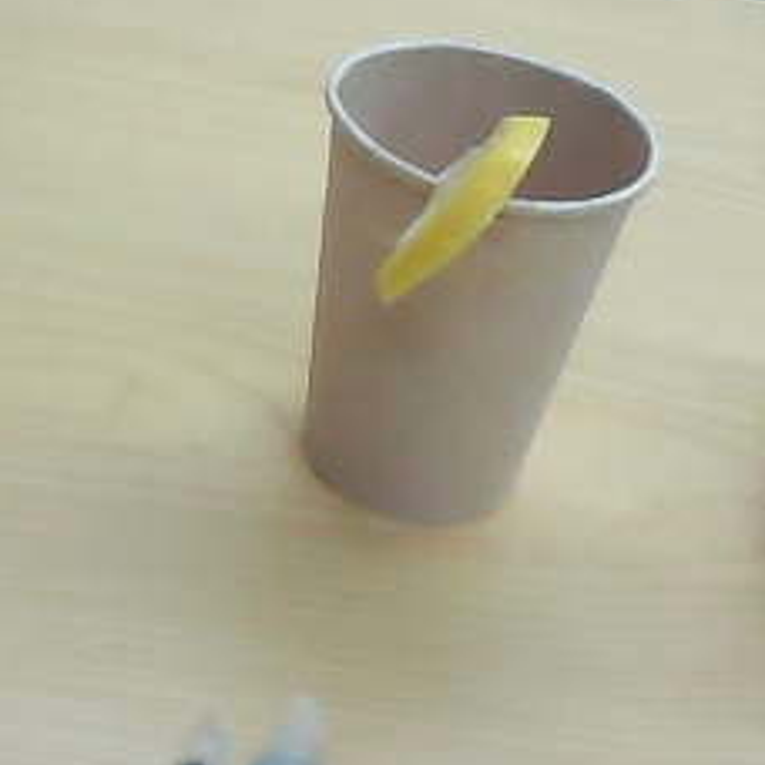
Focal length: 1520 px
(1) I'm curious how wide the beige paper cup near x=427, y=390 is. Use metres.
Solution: Something like 0.059m.
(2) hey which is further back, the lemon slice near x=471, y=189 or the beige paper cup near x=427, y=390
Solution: The beige paper cup sits farther back.
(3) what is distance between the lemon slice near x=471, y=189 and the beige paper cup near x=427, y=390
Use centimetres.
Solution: About 6.6cm.
